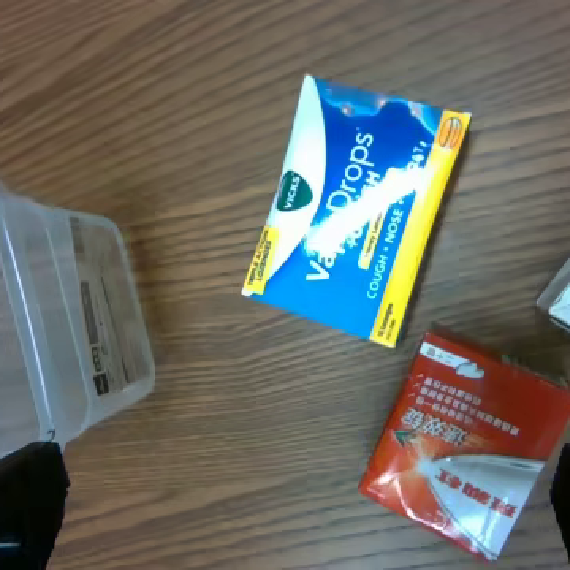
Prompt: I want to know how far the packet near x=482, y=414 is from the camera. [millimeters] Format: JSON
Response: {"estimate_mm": 230}

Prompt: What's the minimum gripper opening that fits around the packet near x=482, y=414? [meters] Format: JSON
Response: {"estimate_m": 0.066}

